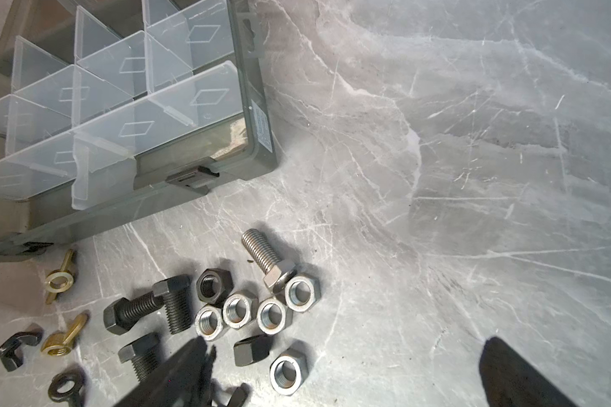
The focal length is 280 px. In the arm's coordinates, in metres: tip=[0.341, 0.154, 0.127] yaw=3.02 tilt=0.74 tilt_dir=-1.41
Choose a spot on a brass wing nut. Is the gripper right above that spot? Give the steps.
Brass wing nut: pixel (60, 343)
Spot straight below the gripper: (380, 305)
Error right in the image: about -0.282 m
Error up in the image: about -0.035 m
Image right, in the arm's axes = (cos(yaw), sin(yaw)) = (cos(3.02), sin(3.02)) = (-0.993, 0.121)
Image up, in the arm's axes = (-sin(yaw), cos(yaw)) = (-0.121, -0.993)
Move = error right * image right + error up * image up = -0.282 * (-0.993, 0.121) + (-0.035) * (-0.121, -0.993) = (0.284, 0.001) m
New position = tip + move = (0.341, 0.154) + (0.284, 0.001) = (0.625, 0.155) m
Length of the move = sqrt(0.284^2 + 0.001^2) = 0.284 m
Lined up (within 0.02 m)? 0.284 >= 0.02, so no
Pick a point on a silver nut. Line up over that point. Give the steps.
Silver nut: pixel (239, 309)
Spot straight below the gripper: (380, 305)
Error right in the image: about -0.110 m
Error up in the image: about -0.005 m
Image right, in the arm's axes = (cos(yaw), sin(yaw)) = (cos(3.02), sin(3.02)) = (-0.993, 0.121)
Image up, in the arm's axes = (-sin(yaw), cos(yaw)) = (-0.121, -0.993)
Move = error right * image right + error up * image up = -0.110 * (-0.993, 0.121) + (-0.005) * (-0.121, -0.993) = (0.110, -0.008) m
New position = tip + move = (0.341, 0.154) + (0.110, -0.008) = (0.451, 0.146) m
Length of the move = sqrt(0.110^2 + (-0.008)^2) = 0.110 m
Lined up already (within 0.02 m)? 0.110 >= 0.02, so no
